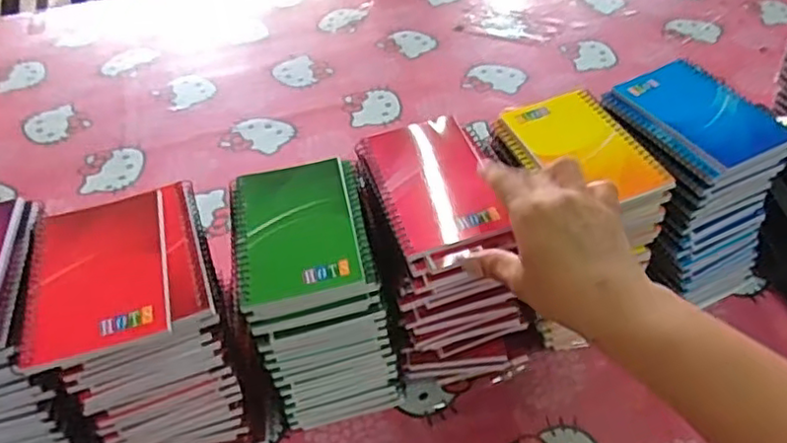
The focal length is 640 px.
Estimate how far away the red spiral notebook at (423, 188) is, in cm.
47.8
